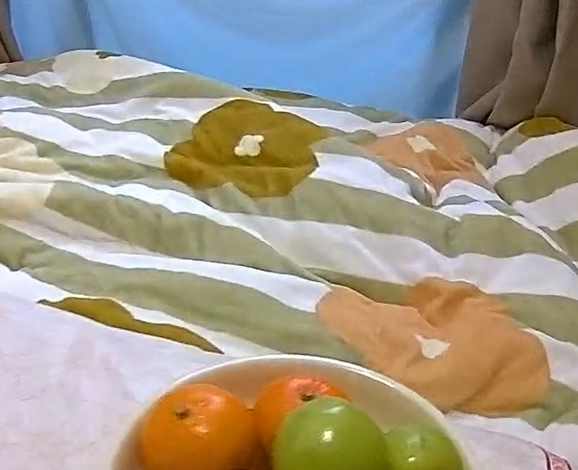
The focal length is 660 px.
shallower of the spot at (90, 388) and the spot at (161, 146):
the spot at (90, 388)
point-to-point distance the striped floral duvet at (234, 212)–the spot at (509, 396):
46.2 cm
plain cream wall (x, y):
can't see any plain cream wall
